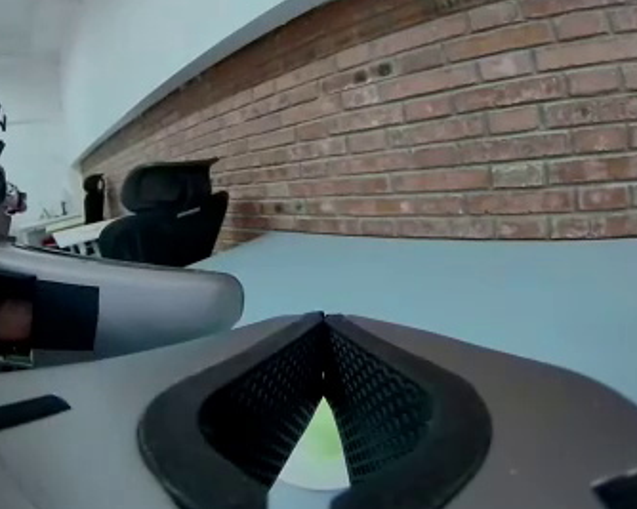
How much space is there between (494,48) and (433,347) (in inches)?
24.50

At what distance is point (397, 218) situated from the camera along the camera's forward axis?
2.308ft

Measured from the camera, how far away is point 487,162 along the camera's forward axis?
52.7cm

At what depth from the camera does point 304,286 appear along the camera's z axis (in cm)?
57.4

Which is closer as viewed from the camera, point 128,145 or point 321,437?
point 321,437

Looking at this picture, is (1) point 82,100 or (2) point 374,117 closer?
(2) point 374,117

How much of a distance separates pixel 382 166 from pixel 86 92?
2.634m

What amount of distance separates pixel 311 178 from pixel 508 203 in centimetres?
52.4

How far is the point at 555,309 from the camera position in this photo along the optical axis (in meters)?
0.336

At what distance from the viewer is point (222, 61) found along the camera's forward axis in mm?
882

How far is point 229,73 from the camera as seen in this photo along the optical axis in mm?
880

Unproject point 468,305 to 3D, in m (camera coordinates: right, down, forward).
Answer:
(0.216, 0.083, 0.406)

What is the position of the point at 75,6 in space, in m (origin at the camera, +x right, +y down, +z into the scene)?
(-2.666, -2.370, 1.742)

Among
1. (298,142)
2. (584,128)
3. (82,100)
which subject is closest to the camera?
(584,128)

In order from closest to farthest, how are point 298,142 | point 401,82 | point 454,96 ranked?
point 454,96
point 401,82
point 298,142

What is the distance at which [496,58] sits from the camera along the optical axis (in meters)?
0.423

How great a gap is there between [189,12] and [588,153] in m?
1.235

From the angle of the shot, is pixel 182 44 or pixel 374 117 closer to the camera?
pixel 374 117

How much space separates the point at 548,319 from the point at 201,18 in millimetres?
1165

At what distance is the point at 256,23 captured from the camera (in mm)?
610

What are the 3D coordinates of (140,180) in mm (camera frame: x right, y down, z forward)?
(-474, -173, 676)

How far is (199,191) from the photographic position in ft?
2.693

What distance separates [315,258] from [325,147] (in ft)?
1.006
